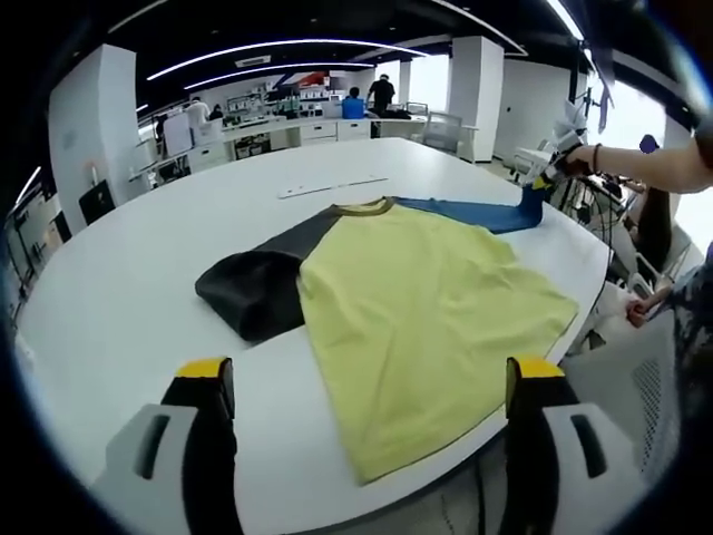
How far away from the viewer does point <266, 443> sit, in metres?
0.146 metres
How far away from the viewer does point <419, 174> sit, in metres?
0.674 metres
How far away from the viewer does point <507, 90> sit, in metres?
3.349 metres
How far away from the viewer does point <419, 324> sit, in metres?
0.251 metres
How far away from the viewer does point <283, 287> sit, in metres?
0.295 metres
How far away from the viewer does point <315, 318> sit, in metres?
0.258 metres
